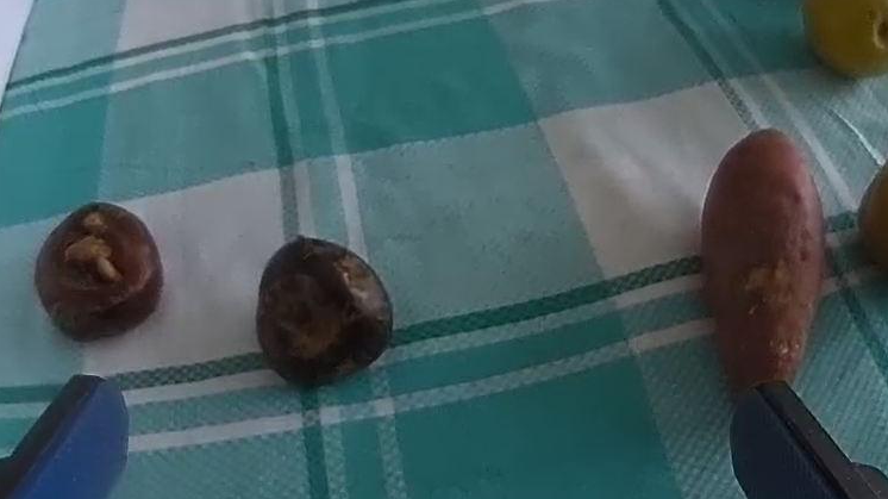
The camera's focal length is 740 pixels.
Q: Measured from the camera's view, what's the offset of the dark fruit at pixel (324, 312) from the sweet potato at pixel (761, 237) in left/right, up/down and forward/back? Use mm.
A: Left by 126 millimeters, down by 21 millimeters, forward by 9 millimeters.
Q: if the fingers only open to 52 millimeters, is the dark fruit at pixel (324, 312) narrow enough for them? Return a boolean.
A: True
